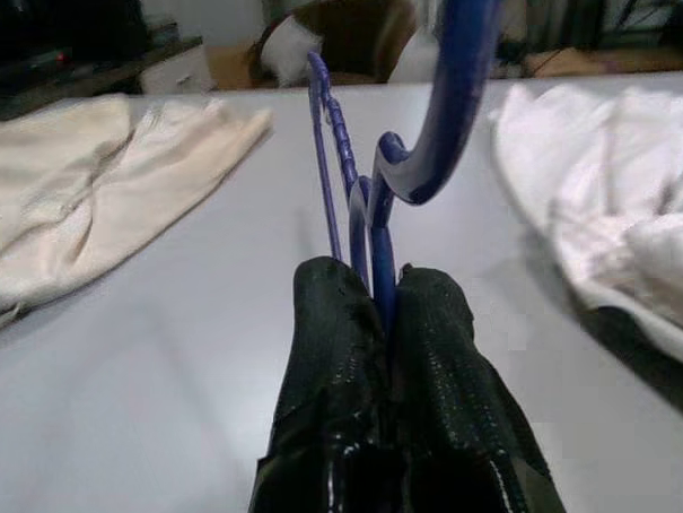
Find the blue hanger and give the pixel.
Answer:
(378, 171)

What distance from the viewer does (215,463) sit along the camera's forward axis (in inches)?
8.36

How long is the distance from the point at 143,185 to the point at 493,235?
1.144ft

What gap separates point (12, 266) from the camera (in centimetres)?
34.8

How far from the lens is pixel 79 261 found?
13.95 inches

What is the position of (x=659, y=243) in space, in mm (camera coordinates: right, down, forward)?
(149, -6, 210)

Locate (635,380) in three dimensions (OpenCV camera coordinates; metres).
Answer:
(0.147, 0.062, 0.225)

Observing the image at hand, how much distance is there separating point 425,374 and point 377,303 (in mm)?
24

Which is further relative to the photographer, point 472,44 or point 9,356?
point 9,356

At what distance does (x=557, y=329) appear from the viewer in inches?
10.25

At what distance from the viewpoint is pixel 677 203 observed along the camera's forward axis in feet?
1.02

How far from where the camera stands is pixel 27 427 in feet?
0.79

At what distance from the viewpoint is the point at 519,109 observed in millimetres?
514

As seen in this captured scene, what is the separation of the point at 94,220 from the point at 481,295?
1.119 feet

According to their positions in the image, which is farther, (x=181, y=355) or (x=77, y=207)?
(x=77, y=207)

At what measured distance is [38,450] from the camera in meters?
0.23

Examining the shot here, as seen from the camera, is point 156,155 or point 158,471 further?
point 156,155
